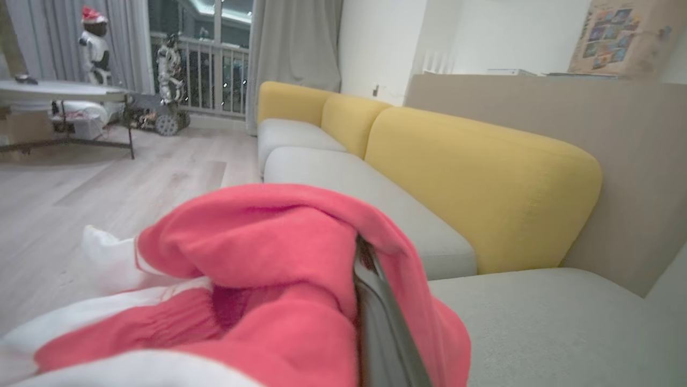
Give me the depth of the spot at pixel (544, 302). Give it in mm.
Roughly 556 millimetres from the viewpoint.
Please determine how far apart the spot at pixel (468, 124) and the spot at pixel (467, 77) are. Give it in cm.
It comes to 44.4 centimetres.
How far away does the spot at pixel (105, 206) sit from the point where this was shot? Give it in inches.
Approximately 50.5 inches.
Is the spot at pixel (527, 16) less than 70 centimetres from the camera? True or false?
False
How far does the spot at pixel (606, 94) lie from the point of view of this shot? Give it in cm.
72.6 centimetres, roughly.
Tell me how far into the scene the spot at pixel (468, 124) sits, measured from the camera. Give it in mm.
992 millimetres from the camera.
